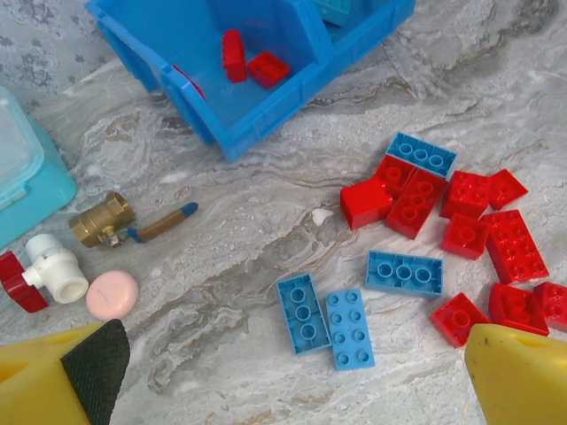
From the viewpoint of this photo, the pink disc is 13.1 inches away.
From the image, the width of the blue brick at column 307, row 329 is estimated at 1.2 inches.
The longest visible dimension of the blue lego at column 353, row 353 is 2.4 inches.
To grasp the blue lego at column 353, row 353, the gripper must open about 1.2 inches.
